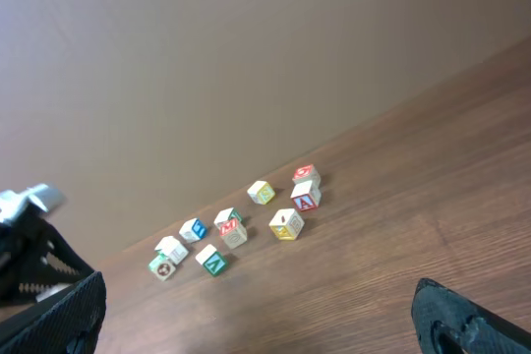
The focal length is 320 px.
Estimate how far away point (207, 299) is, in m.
0.424
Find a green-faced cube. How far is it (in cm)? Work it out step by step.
Position in the image: (208, 257)
Opposite edges: (202, 250), (222, 271)
Apparent size = sqrt((222 - 202)**2 + (271 - 250)**2) = 29 px
Physical size ~ 4.1 cm
Distance = focal length * physical size / apparent size = 320 * 4.1 / 29 = 45.2 cm
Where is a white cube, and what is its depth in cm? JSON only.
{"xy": [169, 246], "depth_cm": 55.8}
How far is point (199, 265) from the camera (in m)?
0.507
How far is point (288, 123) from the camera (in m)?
0.600
